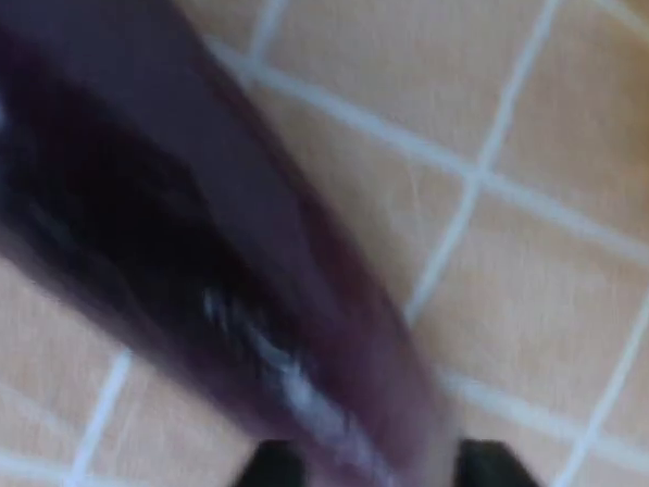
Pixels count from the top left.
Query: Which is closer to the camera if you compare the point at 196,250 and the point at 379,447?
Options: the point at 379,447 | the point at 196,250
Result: the point at 196,250
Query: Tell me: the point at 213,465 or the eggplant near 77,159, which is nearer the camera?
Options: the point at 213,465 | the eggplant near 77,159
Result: the eggplant near 77,159
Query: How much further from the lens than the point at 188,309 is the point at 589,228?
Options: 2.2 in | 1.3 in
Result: 2.2 in
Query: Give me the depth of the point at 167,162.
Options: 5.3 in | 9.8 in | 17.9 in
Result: 5.3 in
